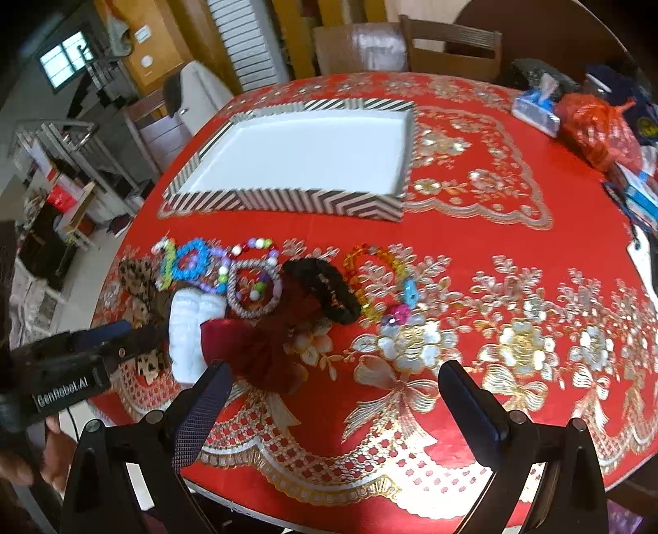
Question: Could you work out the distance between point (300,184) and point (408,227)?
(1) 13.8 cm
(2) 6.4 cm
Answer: (1) 13.8 cm

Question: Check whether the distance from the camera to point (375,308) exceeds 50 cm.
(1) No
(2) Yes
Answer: (1) No

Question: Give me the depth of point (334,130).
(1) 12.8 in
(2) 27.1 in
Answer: (1) 12.8 in

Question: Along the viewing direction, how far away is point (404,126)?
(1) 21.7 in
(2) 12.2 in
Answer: (2) 12.2 in

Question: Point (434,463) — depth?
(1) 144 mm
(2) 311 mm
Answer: (1) 144 mm

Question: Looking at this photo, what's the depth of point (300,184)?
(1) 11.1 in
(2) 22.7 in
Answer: (1) 11.1 in

